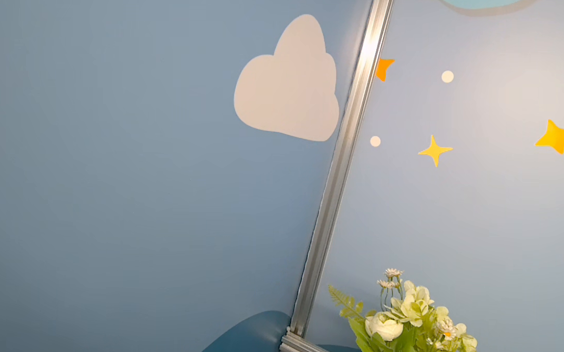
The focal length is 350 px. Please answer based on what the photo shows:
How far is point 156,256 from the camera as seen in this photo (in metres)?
0.39

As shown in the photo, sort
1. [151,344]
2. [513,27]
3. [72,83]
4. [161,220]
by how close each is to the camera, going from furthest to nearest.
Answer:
[513,27], [151,344], [161,220], [72,83]

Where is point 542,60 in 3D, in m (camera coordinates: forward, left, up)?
(0.516, -0.431, 0.180)

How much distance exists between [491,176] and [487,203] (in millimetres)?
46

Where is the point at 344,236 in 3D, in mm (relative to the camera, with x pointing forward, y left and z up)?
(704, -130, -119)

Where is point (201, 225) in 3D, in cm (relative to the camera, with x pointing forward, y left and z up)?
(43.0, 8.9, -5.6)

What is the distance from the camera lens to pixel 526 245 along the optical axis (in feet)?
1.74

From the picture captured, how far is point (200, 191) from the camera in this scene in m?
0.41

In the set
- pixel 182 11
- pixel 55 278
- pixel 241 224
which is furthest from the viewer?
pixel 241 224

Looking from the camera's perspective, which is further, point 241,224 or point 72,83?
point 241,224

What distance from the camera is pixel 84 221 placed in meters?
0.32

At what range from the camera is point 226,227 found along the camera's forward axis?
471 mm

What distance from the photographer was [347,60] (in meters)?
0.64

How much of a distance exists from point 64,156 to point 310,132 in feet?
1.20

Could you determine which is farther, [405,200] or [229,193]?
[405,200]

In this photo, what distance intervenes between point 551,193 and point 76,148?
25.08 inches

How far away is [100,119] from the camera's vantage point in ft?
1.00

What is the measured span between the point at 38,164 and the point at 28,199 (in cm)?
2.3

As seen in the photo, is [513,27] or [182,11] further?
[513,27]

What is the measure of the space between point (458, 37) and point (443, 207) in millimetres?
289

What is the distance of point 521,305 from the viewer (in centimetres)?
53.9

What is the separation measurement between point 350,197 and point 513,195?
11.82 inches

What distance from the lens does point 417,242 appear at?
628mm
